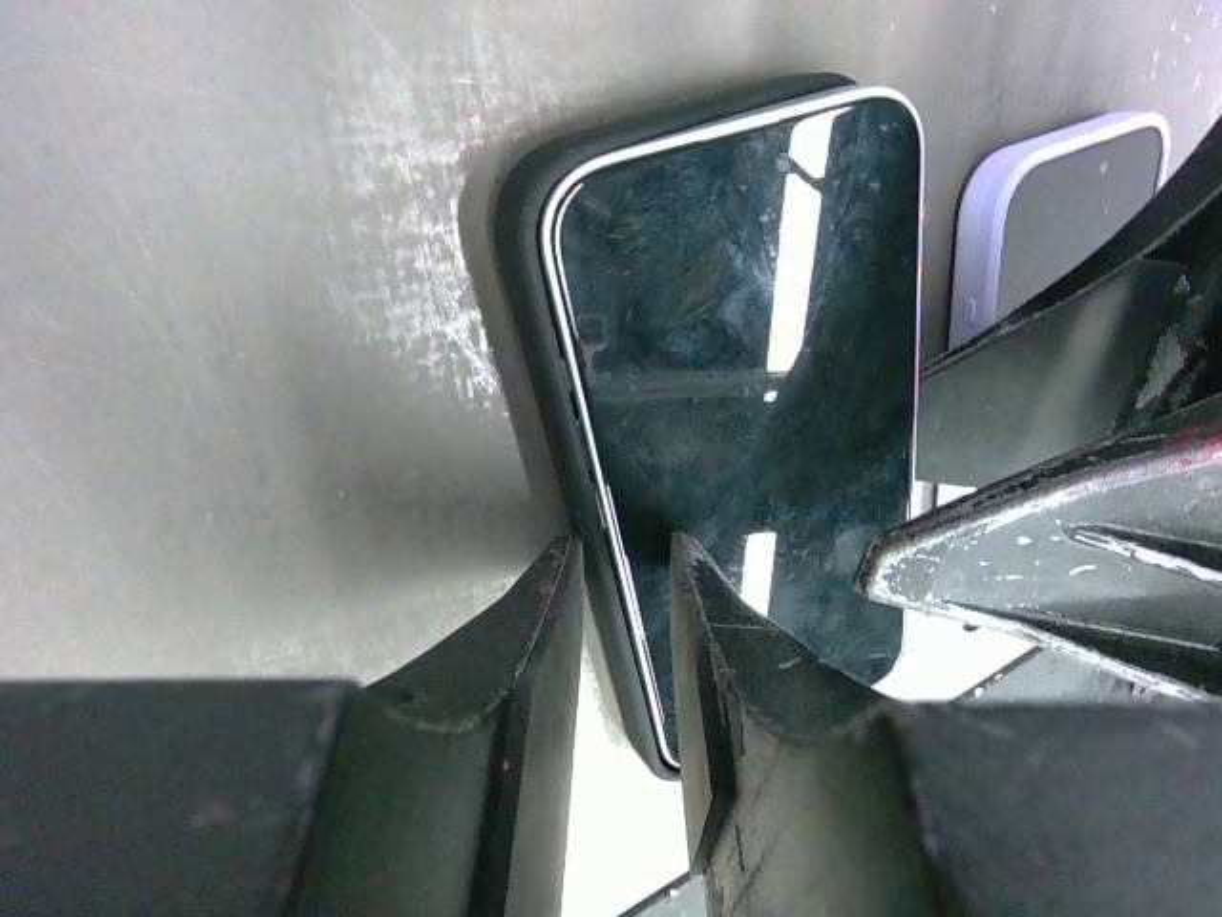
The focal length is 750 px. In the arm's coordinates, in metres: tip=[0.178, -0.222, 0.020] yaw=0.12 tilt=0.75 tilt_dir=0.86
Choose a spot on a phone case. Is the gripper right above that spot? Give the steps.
Phone case: pixel (524, 191)
Spot straight below the gripper: (625, 555)
Error right in the image ≈ -0.018 m
Error up in the image ≈ 0.070 m
Image right, in the arm's axes = (cos(yaw), sin(yaw)) = (cos(0.12), sin(0.12)) = (0.993, 0.120)
Image up, in the arm's axes = (-sin(yaw), cos(yaw)) = (-0.120, 0.993)
Move = error right × image right + error up × image up = -0.018 × (0.993, 0.120) + 0.070 × (-0.120, 0.993) = (-0.026, 0.067) m
Target = tip + move = (0.178, -0.222) + (-0.026, 0.067) = (0.152, -0.155) m
Length of the move = √((-0.026)² + 0.067²) = 0.072 m
Lined up (within 0.02 m)? 0.072 ≥ 0.02, so no
